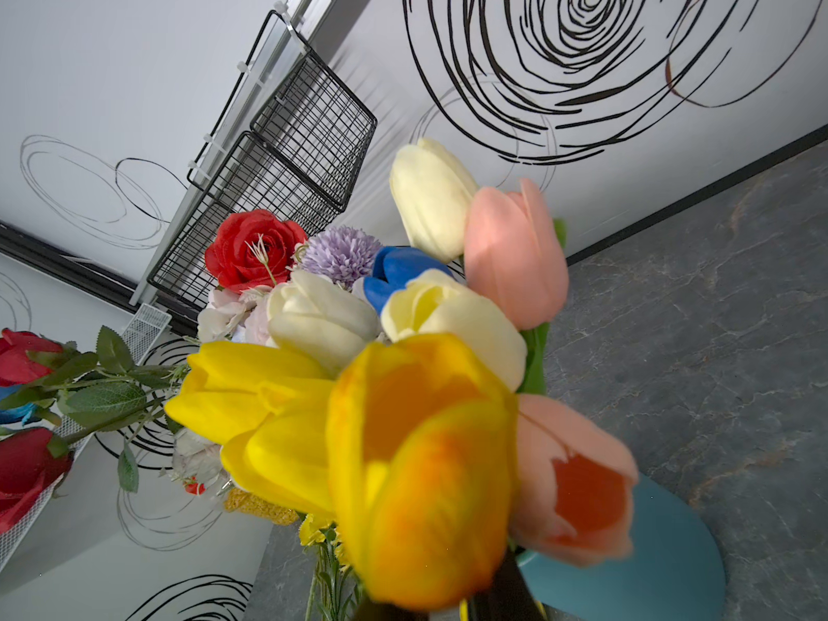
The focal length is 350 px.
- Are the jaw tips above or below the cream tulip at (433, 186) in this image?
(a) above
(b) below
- b
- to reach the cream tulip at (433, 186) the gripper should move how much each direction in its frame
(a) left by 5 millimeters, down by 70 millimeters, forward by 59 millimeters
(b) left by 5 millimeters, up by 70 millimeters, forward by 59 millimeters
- b
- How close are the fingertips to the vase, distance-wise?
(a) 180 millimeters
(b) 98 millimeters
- a
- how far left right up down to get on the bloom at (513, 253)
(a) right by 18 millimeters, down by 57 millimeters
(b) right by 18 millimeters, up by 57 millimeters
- b
